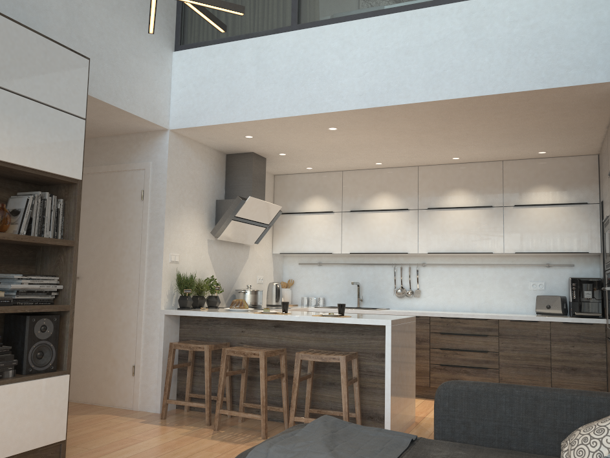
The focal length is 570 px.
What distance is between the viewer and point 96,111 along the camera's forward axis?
177 inches

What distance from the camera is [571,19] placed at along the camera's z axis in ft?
12.4

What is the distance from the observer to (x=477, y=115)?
173 inches

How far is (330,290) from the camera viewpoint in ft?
22.3

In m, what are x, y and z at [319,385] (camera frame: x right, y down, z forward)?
(0.11, 1.21, 4.43)

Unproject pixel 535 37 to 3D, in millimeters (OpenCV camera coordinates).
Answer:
(1540, -1279, 3855)

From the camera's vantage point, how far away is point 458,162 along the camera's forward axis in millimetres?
5979

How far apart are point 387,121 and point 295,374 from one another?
209cm

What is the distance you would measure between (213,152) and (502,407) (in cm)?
390

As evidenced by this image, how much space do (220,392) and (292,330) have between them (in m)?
0.74

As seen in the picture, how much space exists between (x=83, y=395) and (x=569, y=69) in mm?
4633

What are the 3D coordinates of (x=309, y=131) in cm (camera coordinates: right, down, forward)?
(4, -84, 494)

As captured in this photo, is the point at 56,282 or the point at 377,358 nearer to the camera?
the point at 56,282

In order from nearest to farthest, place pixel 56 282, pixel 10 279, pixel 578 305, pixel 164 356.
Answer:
pixel 10 279 → pixel 56 282 → pixel 164 356 → pixel 578 305

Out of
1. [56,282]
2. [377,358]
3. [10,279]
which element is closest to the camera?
[10,279]

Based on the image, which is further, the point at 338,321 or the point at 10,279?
the point at 338,321

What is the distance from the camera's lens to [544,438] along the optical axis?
2411 mm

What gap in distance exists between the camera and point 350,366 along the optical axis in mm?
4348

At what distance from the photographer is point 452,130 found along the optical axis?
15.9 ft

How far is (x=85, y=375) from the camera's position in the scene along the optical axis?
199 inches

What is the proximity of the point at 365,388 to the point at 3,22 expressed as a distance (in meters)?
3.33

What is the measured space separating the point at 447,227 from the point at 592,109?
6.84 feet

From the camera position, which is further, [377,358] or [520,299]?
[520,299]
